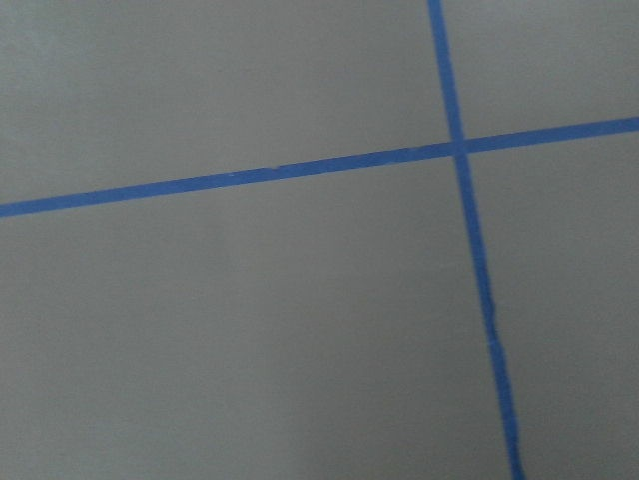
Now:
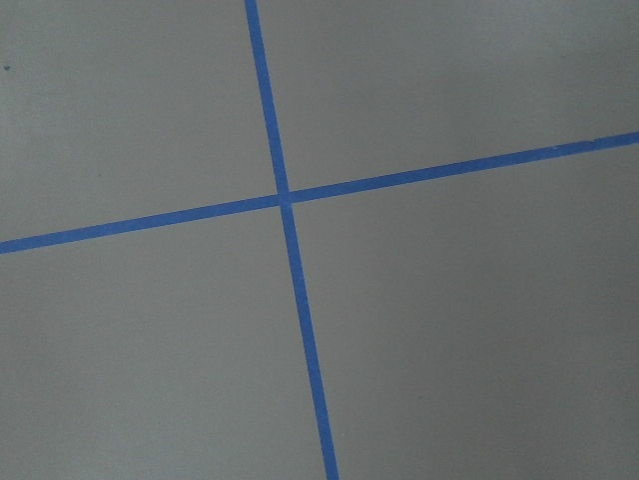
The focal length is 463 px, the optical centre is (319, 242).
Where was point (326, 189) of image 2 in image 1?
out of view
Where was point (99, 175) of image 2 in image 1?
out of view
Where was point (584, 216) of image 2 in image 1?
[259, 256]
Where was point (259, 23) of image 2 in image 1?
out of view
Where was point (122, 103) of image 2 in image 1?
out of view
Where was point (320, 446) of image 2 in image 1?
out of view
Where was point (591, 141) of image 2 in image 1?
[274, 168]
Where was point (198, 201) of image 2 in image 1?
out of view
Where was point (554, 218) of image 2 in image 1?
[224, 256]
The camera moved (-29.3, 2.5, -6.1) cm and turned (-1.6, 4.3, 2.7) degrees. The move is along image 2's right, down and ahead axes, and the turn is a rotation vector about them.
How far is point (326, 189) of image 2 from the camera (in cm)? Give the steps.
Same point in image 1: out of view, so can't triangulate
Depth ~ 39.1 cm
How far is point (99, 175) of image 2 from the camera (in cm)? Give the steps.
Same point in image 1: out of view, so can't triangulate
Depth ~ 38.9 cm
